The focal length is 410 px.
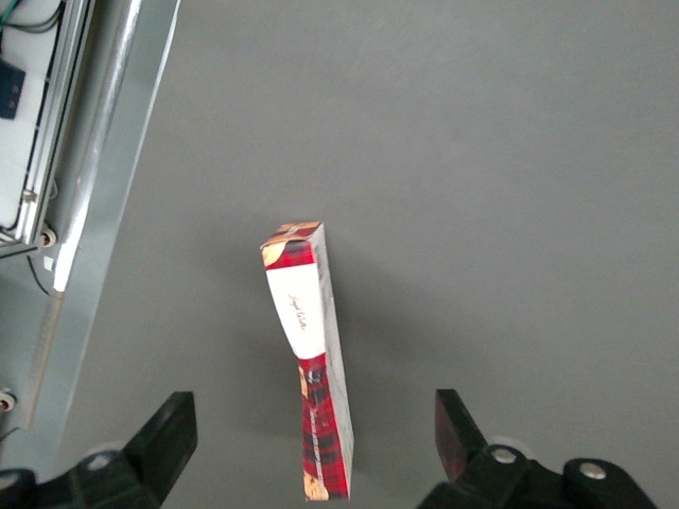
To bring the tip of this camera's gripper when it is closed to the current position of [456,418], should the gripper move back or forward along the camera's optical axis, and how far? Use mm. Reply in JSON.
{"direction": "back", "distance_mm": 41}

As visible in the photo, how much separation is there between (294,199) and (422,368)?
0.693 ft

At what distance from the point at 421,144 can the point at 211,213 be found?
20.9cm

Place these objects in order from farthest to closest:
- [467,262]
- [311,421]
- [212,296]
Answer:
[212,296] → [467,262] → [311,421]

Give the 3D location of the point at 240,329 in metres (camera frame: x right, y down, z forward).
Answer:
(-0.106, 0.072, 0.427)

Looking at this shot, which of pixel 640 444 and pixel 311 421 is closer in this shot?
pixel 311 421

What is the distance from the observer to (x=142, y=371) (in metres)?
0.453

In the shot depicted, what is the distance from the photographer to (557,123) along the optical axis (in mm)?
347

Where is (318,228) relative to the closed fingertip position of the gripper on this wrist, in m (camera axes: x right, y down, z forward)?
(-0.009, -0.080, 0.203)

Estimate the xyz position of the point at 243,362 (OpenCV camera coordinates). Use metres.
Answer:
(-0.105, 0.108, 0.436)

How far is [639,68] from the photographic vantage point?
33.0cm

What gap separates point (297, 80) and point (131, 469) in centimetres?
33.6

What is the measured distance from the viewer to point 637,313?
0.377 m

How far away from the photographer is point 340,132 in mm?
369

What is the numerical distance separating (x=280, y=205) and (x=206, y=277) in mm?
109

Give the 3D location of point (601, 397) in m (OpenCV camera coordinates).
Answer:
(0.254, 0.135, 0.401)

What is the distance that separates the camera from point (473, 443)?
0.369 feet

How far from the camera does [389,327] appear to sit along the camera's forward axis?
0.410 metres

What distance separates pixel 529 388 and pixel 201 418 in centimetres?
35.3

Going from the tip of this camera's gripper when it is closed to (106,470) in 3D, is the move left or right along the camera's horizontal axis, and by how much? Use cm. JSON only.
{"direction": "left", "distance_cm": 4.5}

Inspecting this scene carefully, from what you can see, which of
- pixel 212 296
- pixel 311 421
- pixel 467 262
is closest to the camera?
pixel 311 421

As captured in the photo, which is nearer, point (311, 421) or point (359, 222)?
point (311, 421)

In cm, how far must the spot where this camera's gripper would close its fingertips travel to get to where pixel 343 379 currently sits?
26.1

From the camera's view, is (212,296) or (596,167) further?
(212,296)

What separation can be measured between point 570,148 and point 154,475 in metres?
0.375

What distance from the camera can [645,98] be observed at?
334 mm

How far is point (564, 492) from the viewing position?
95 mm
